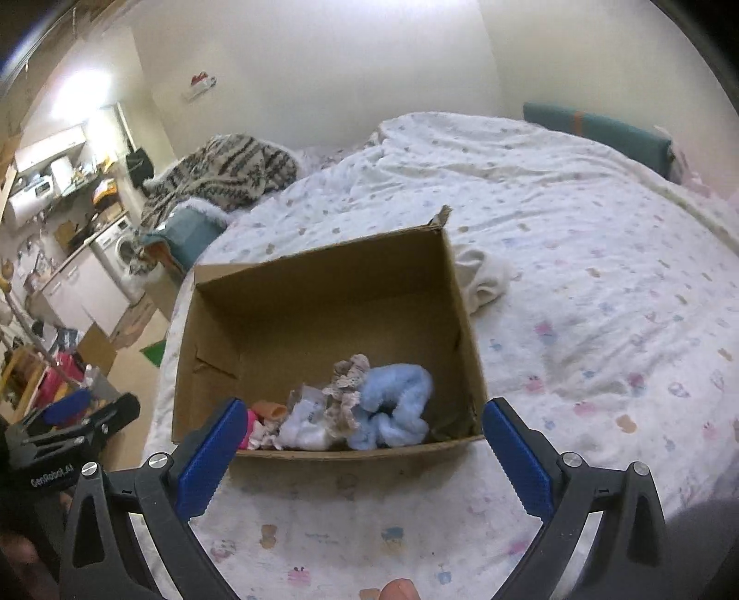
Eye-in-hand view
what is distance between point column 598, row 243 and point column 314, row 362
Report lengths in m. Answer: approx. 0.506 m
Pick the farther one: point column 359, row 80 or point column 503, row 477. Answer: point column 359, row 80
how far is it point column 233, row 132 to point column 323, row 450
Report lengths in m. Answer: approx. 1.769 m
